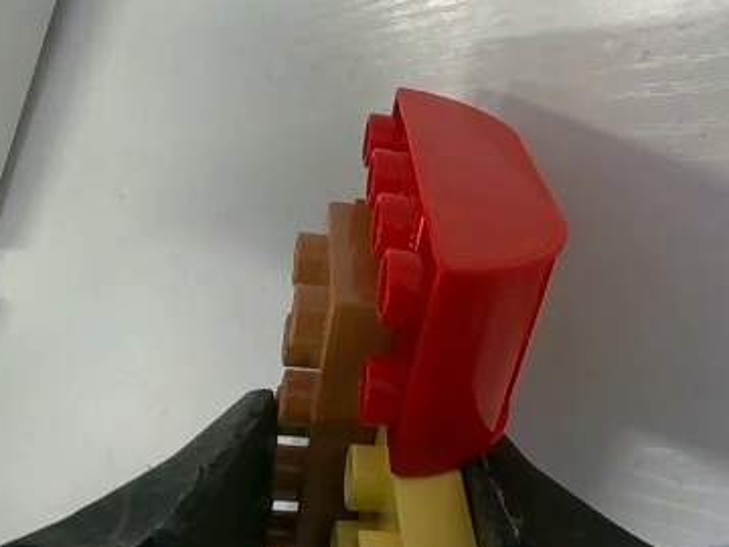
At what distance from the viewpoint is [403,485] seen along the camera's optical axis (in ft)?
0.355

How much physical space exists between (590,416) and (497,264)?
0.231 ft

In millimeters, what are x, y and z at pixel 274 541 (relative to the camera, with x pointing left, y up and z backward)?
(15, -45, -133)

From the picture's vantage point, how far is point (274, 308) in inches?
8.14

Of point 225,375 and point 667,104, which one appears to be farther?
point 225,375

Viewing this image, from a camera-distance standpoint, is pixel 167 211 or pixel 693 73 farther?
pixel 167 211

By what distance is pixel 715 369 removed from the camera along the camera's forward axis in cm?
13.6

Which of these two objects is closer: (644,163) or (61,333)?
(644,163)

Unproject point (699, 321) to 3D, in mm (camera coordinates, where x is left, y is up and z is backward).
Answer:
(-58, -8, -135)

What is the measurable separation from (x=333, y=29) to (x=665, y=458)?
108 millimetres

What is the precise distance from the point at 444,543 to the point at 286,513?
0.133ft

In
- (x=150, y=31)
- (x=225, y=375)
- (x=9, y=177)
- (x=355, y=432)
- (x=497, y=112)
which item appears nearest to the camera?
(x=355, y=432)

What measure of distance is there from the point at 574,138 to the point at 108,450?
0.721 ft

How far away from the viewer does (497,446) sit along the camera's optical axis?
0.112 m

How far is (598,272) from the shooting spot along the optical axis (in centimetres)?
14.5

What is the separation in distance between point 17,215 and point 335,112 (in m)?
0.155

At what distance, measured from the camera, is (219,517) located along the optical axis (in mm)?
98

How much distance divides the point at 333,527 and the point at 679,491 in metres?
0.068

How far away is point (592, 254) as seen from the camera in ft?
0.475

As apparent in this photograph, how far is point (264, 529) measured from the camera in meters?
0.127

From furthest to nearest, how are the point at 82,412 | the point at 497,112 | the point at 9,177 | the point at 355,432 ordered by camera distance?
the point at 82,412 → the point at 9,177 → the point at 497,112 → the point at 355,432

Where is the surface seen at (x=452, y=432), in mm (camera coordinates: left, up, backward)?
(-12, -22, -107)

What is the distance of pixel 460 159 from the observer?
0.413ft
